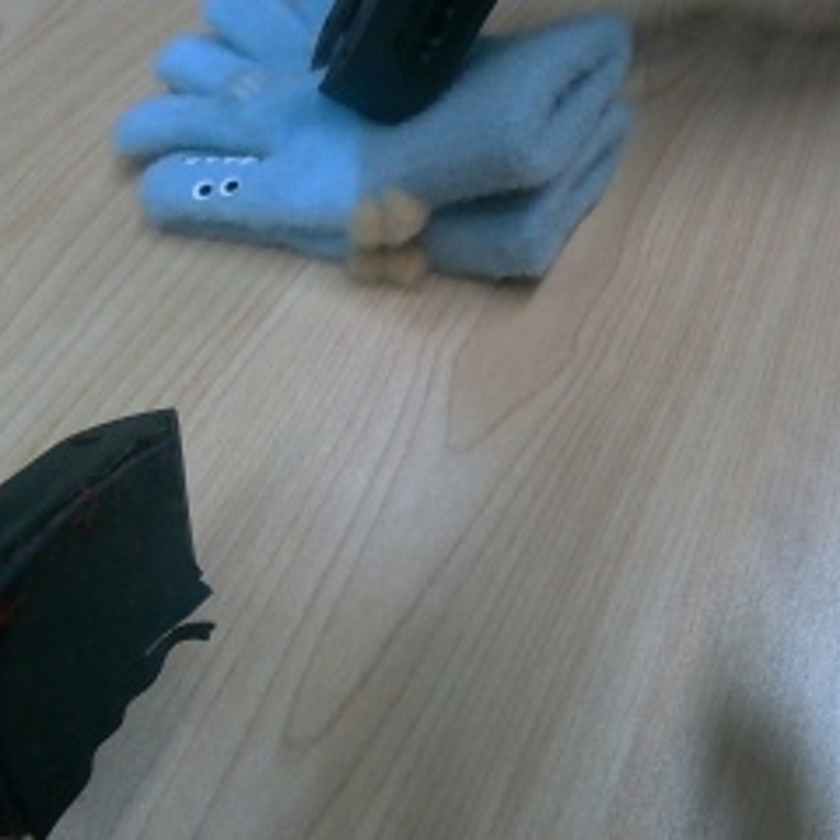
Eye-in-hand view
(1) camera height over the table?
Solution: 0.122 meters
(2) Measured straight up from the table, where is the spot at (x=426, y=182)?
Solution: 0.022 meters
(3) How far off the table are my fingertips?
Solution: 0.025 meters
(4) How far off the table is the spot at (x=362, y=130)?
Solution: 0.021 meters
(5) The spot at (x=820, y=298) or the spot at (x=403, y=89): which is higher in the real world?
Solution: the spot at (x=403, y=89)
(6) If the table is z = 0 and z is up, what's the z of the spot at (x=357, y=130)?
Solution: 0.021 meters
